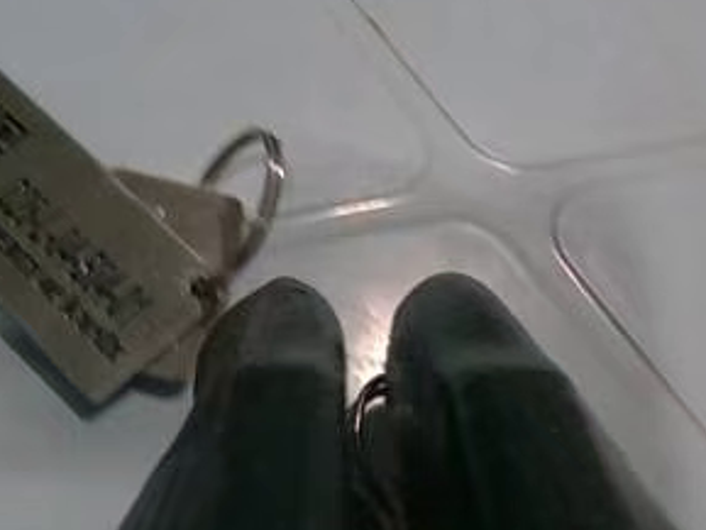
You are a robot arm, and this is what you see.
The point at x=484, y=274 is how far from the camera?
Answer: roughly 125mm
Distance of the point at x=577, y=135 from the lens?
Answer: roughly 140mm
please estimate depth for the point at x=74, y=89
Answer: roughly 123mm
